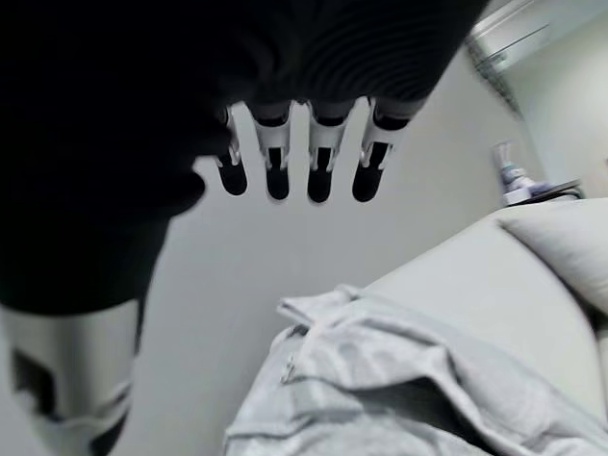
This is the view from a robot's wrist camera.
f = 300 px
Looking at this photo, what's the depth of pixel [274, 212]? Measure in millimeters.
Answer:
505 mm.
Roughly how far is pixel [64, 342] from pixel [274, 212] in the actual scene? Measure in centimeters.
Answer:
44.7 cm.
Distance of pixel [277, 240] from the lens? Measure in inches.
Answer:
19.2 in.
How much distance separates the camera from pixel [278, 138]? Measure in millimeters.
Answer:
150 mm.
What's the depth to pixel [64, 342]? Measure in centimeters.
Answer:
6.1 cm.
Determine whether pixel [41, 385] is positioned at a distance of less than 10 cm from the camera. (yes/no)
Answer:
Yes.
